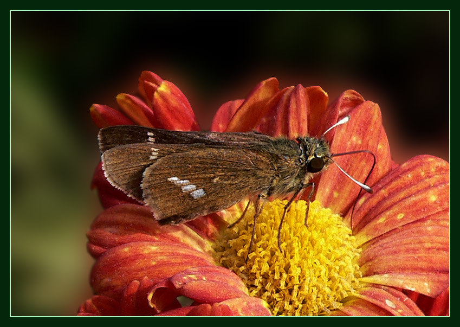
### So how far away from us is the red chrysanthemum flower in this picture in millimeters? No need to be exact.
75 mm

